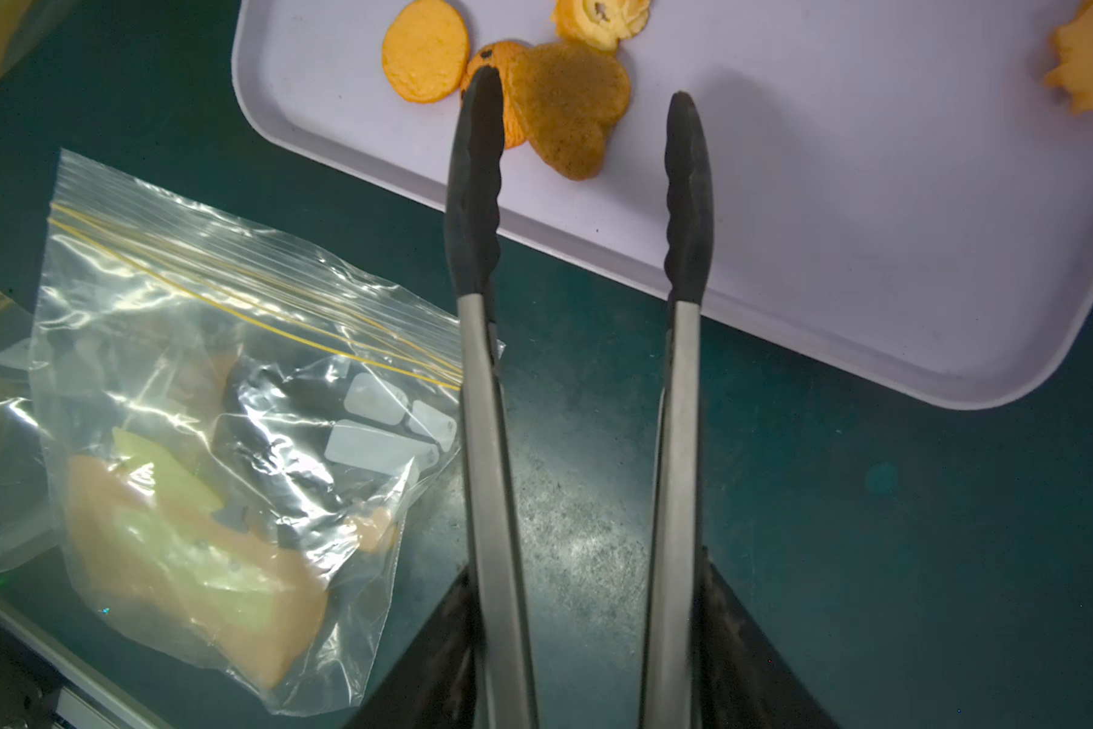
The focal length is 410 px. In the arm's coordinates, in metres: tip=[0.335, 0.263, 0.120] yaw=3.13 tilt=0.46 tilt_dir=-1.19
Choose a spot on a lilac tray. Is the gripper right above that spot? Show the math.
Lilac tray: at (869, 253)
Where the gripper would land: (624, 458)
Error right in the picture ≈ 0.101 m
Error up in the picture ≈ 0.088 m
Picture right, in the arm's axes = (cos(yaw), sin(yaw)) = (cos(3.13), sin(3.13)) = (-1.000, 0.012)
Picture up, in the arm's axes = (-sin(yaw), cos(yaw)) = (-0.012, -1.000)
Move = error right * picture right + error up * picture up = 0.101 * (-1.000, 0.012) + 0.088 * (-0.012, -1.000) = (-0.102, -0.087) m
Goal = tip + move = (0.335, 0.263) + (-0.102, -0.087) = (0.233, 0.176) m
Length of the move = sqrt((-0.102)^2 + (-0.087)^2) = 0.134 m
Lined up (within 0.02 m)? 0.134 >= 0.02, so no
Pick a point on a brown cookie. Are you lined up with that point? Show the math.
Brown cookie: at (571, 107)
Where the gripper would land: (624, 458)
Error right in the picture ≈ -0.024 m
Error up in the picture ≈ 0.147 m
Picture right, in the arm's axes = (cos(yaw), sin(yaw)) = (cos(3.13), sin(3.13)) = (-1.000, 0.012)
Picture up, in the arm's axes = (-sin(yaw), cos(yaw)) = (-0.012, -1.000)
Move = error right * picture right + error up * picture up = -0.024 * (-1.000, 0.012) + 0.147 * (-0.012, -1.000) = (0.022, -0.147) m
Goal = tip + move = (0.335, 0.263) + (0.022, -0.147) = (0.357, 0.116) m
Length of the move = sqrt(0.022^2 + (-0.147)^2) = 0.149 m
Lined up (within 0.02 m)? 0.149 >= 0.02, so no
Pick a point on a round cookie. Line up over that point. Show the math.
Round cookie: at (520, 70)
Where the gripper would land: (624, 458)
Error right in the picture ≈ -0.046 m
Error up in the picture ≈ 0.162 m
Picture right, in the arm's axes = (cos(yaw), sin(yaw)) = (cos(3.13), sin(3.13)) = (-1.000, 0.012)
Picture up, in the arm's axes = (-sin(yaw), cos(yaw)) = (-0.012, -1.000)
Move = error right * picture right + error up * picture up = -0.046 * (-1.000, 0.012) + 0.162 * (-0.012, -1.000) = (0.044, -0.163) m
Goal = tip + move = (0.335, 0.263) + (0.044, -0.163) = (0.379, 0.100) m
Length of the move = sqrt(0.044^2 + (-0.163)^2) = 0.169 m
Lined up before moving (within 0.02 m)? 0.169 >= 0.02, so no
